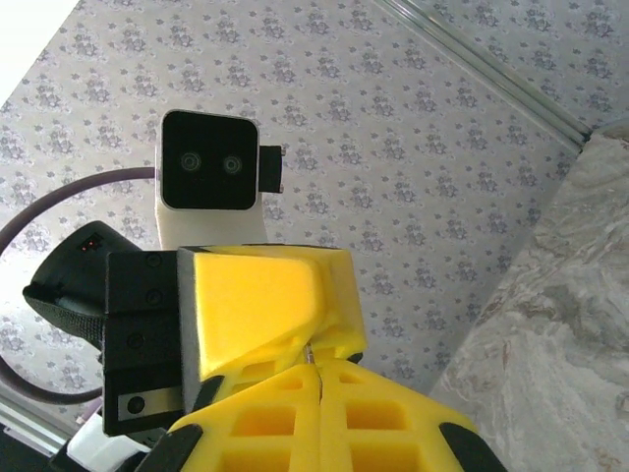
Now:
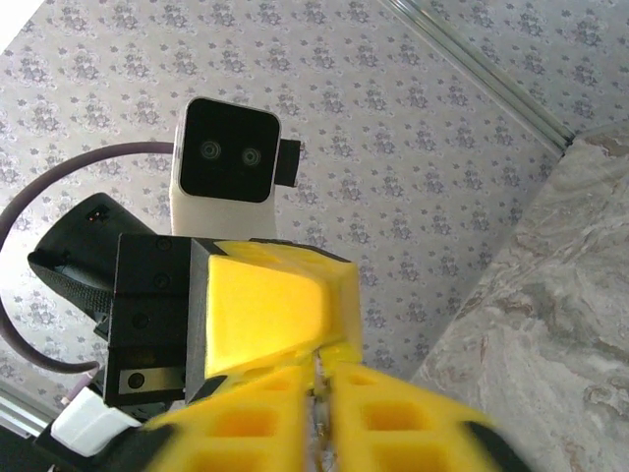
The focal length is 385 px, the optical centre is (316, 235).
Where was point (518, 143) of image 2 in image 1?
[532, 141]
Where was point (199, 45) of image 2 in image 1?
[205, 63]
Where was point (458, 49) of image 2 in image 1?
[464, 50]
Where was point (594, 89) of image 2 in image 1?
[609, 82]
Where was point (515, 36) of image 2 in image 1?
[522, 33]
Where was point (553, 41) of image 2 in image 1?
[563, 35]
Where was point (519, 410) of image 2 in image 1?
[546, 420]
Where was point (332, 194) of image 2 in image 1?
[343, 202]
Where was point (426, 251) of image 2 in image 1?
[441, 256]
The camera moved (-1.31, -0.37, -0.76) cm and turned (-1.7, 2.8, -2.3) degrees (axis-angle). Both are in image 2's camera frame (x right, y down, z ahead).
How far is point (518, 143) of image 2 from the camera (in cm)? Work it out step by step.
In image 1: (532, 141)
Lens distortion: small
With the camera's turn undone = (532, 141) rotated by (1.7, -2.8, 2.3) degrees = (513, 140)
Disparity in x = 513 − 518 = -5 px, too small to triangulate
Depth by eye ≈ 78.8 cm
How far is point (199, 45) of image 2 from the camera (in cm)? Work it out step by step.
In image 1: (205, 63)
Lens distortion: small
With the camera's turn undone = (205, 63) rotated by (1.7, -2.8, 2.3) degrees = (190, 41)
Disparity in x = 190 − 199 = -9 px, too small to triangulate
Depth by eye ≈ 69.2 cm
